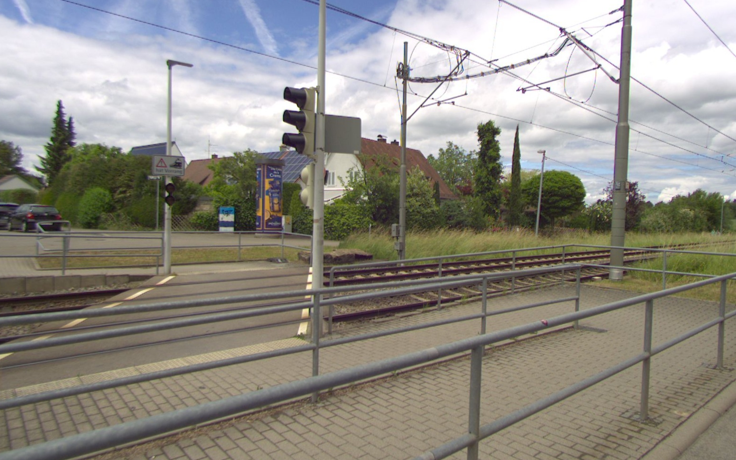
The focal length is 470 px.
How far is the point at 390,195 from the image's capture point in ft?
89.6

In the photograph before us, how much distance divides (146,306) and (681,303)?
961 cm

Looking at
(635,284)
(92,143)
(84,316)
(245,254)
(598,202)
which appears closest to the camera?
(84,316)

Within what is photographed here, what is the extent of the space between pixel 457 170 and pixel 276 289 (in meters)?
48.5

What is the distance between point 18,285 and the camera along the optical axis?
9.95 meters

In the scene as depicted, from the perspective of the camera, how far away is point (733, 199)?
71.3m

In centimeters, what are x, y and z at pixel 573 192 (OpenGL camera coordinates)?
(1788, 316, -4050)

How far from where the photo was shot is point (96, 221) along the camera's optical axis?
2737 centimetres

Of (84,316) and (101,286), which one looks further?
(101,286)

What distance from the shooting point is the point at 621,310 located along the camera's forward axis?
7.87 m

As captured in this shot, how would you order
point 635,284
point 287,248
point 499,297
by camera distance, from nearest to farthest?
point 499,297 → point 635,284 → point 287,248

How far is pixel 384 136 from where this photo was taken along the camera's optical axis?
4679cm

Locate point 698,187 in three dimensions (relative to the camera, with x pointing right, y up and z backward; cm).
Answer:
(5144, 629, -7187)

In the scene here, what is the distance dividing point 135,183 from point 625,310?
26653 millimetres

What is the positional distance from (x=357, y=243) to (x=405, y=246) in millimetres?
2576

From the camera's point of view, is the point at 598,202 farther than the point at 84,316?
Yes

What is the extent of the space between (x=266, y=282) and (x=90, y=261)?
5.81 meters

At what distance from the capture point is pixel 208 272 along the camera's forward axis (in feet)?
41.3

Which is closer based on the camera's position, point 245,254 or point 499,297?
point 499,297

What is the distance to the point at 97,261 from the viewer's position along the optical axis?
1344 cm

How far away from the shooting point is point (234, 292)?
32.3 feet

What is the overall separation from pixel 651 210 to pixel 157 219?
60.2 metres

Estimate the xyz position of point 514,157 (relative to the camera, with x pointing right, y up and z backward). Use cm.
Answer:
(1197, 570, -3808)
